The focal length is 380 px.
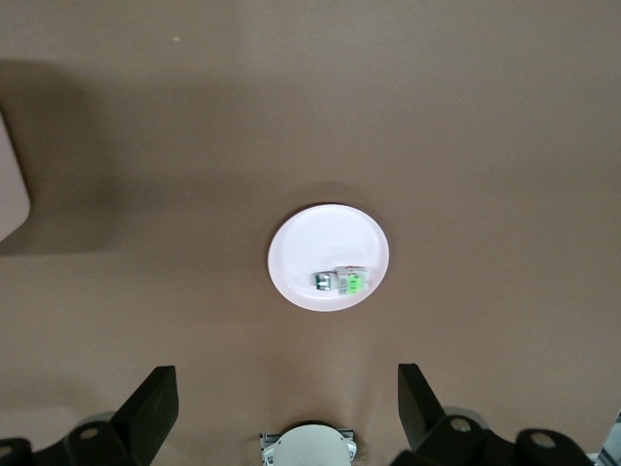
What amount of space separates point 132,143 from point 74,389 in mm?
469

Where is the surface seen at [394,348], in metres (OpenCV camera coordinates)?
(0.148, 0.206, 0.680)

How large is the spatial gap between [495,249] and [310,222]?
1.010 feet

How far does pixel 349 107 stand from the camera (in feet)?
1.640

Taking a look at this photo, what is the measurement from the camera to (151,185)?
52.2 centimetres

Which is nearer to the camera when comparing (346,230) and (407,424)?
(407,424)

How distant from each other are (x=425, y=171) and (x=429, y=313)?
10.08 inches

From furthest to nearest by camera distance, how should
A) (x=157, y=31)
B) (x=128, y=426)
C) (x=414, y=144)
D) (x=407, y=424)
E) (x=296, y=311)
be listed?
(x=296, y=311)
(x=414, y=144)
(x=157, y=31)
(x=407, y=424)
(x=128, y=426)

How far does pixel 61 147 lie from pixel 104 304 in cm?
24.9

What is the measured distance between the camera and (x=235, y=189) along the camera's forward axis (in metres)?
0.535

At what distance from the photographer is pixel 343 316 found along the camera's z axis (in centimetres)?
64.2

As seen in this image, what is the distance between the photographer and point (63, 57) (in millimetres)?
449

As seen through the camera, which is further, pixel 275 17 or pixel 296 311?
pixel 296 311

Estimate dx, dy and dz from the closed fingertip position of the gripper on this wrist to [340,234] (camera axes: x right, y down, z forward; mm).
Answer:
(52, -60, 405)

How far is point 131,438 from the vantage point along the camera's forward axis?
0.370 feet

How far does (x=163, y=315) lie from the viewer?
61.1 cm

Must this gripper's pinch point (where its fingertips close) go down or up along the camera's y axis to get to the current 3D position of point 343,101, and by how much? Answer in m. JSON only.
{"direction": "up", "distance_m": 0.236}

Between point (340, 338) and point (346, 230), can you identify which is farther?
point (340, 338)

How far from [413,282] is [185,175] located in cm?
39.4

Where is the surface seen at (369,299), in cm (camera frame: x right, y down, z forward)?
(9.5, 10.9, 63.1)

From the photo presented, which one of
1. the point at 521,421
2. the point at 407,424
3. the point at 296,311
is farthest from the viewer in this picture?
the point at 521,421

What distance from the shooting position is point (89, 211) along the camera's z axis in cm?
53.0

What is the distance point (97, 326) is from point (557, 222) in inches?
30.16

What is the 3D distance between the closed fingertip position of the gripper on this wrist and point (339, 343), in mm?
522

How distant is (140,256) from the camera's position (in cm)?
56.5

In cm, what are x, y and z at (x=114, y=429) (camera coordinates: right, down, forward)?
(-5.8, 5.7, 10.9)

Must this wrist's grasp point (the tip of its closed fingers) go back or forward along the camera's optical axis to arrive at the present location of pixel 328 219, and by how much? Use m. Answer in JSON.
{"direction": "forward", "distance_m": 0.394}
